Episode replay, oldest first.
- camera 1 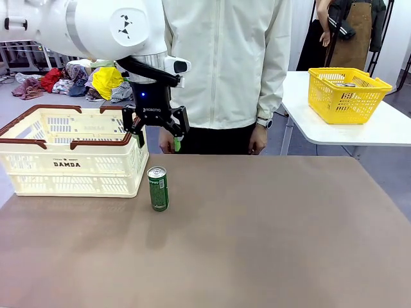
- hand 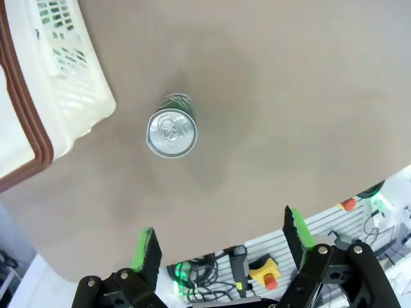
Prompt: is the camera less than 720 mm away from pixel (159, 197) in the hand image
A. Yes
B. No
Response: A

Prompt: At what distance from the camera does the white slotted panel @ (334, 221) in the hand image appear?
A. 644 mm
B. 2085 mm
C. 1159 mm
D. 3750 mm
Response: A

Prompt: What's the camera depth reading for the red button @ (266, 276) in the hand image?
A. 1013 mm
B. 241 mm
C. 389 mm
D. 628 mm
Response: D

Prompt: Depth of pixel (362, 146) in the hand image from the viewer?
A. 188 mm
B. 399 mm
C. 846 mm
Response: B

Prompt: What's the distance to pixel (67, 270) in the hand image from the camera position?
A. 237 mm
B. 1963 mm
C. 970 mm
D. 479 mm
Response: D

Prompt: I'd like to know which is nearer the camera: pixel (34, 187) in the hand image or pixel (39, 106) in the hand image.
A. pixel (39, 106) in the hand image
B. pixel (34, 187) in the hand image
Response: A

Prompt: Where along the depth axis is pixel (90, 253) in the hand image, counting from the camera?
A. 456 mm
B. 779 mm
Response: A

